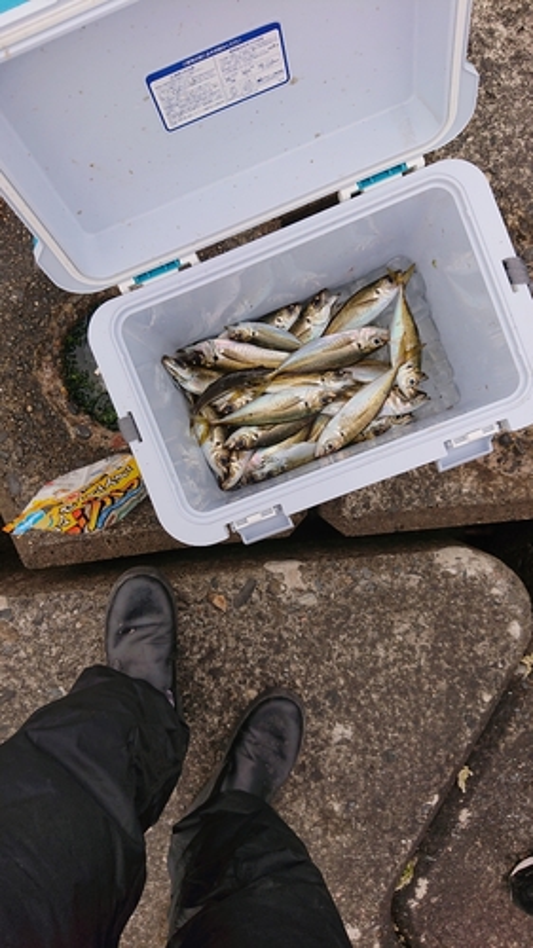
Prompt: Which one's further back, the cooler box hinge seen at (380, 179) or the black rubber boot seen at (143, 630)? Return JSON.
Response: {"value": "black rubber boot"}

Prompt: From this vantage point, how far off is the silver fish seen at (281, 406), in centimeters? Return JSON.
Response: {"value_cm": 102.4}

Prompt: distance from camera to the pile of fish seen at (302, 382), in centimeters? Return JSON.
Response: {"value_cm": 102.9}

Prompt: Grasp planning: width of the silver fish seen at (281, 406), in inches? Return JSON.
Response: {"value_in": 1.4}

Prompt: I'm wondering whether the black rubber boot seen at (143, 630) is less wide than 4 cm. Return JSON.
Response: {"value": false}

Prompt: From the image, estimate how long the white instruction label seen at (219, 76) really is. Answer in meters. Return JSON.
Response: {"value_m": 0.131}

